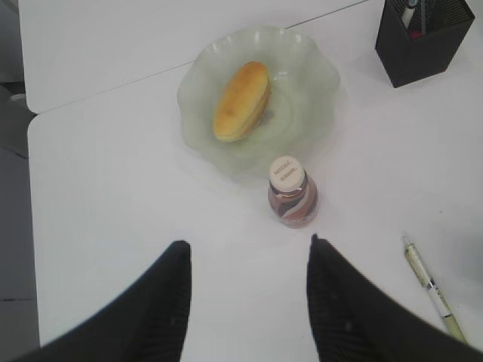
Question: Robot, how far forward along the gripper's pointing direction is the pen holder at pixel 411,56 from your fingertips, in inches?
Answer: 14.4 inches

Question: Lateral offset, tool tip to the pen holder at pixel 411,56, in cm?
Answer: right: 19.8 centimetres

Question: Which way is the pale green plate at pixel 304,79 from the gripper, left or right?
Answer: right

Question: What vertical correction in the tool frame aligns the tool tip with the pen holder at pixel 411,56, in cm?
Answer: up: 3.8 centimetres

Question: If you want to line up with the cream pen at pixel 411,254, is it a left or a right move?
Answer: right

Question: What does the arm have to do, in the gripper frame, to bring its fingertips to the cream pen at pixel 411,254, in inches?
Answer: right: 7.7 inches / down: 7.1 inches / forward: 10.8 inches

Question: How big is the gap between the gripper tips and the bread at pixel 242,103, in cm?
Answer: 38.0 centimetres

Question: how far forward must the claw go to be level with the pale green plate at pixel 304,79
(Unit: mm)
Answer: 432 millimetres

